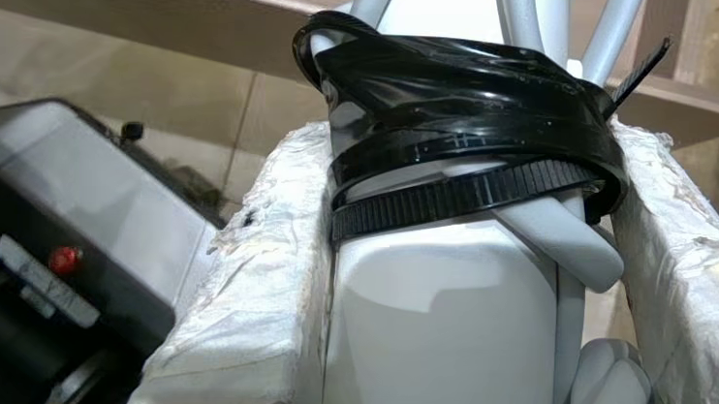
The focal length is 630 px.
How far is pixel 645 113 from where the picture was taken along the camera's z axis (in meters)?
0.447

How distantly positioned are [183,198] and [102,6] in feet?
0.646

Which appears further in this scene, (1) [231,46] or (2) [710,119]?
(1) [231,46]

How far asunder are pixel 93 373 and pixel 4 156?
0.242 meters

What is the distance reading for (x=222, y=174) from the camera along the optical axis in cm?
89.8

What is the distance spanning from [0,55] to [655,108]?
0.898 metres

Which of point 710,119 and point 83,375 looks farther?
point 83,375

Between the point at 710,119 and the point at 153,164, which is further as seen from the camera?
the point at 153,164

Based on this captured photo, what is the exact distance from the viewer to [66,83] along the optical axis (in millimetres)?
923

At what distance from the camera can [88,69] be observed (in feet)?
3.027

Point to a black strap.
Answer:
(459, 118)

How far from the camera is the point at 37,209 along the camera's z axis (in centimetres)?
66.1

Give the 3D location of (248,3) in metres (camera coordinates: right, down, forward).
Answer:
(-0.081, -0.146, 0.458)

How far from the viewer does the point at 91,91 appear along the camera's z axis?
920mm

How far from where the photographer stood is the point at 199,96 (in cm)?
90.8

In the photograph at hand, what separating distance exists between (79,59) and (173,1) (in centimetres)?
49.1

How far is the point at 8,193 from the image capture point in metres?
0.665

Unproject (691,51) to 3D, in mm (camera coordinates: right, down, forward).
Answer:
(275, -124, 481)
